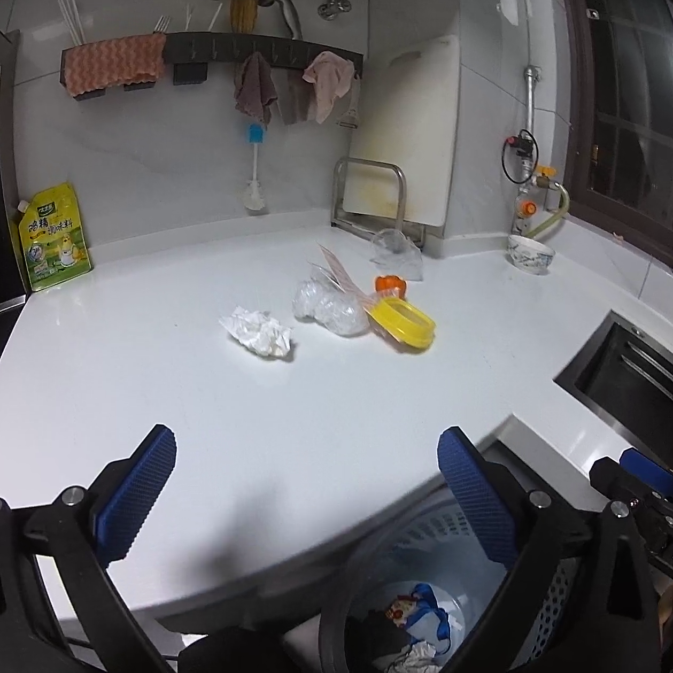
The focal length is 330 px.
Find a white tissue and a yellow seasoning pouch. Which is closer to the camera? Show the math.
White tissue: pixel (258, 331), depth ≈ 30.8 cm
Yellow seasoning pouch: pixel (50, 227), depth ≈ 43.1 cm
Depths: 30.8 < 43.1
Answer: white tissue
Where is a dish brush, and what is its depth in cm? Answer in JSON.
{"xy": [252, 196], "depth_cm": 62.1}
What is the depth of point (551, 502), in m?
0.059
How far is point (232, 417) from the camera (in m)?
0.249
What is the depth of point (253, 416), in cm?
25.3
